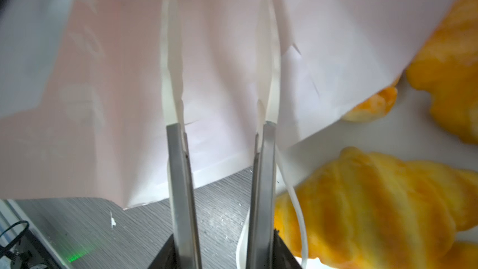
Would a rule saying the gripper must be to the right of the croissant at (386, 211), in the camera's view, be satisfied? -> no
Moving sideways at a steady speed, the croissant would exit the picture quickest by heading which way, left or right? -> right
